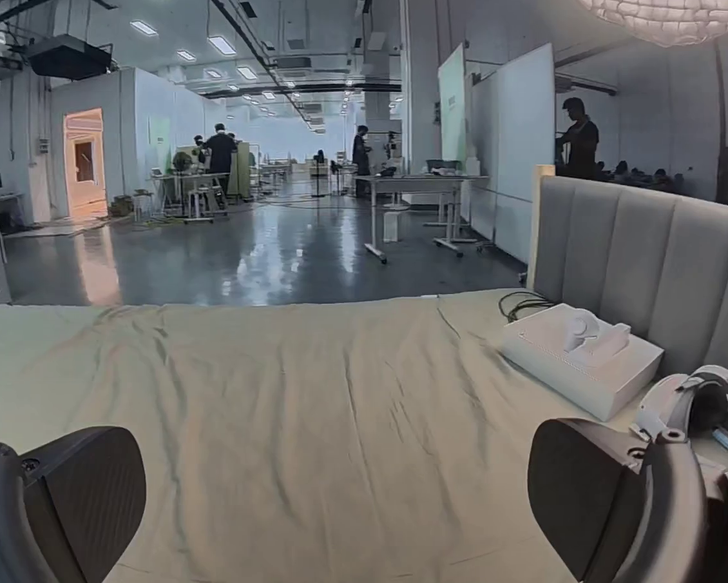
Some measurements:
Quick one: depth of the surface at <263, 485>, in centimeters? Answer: 42.8 centimeters.
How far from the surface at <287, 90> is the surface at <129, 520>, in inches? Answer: 298.0 inches.
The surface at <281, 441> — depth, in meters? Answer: 0.512 meters.
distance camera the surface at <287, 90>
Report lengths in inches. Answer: 250.2 inches.
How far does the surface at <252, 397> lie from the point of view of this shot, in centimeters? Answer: 60.9 centimeters.
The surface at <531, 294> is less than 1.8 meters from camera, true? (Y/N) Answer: Y.
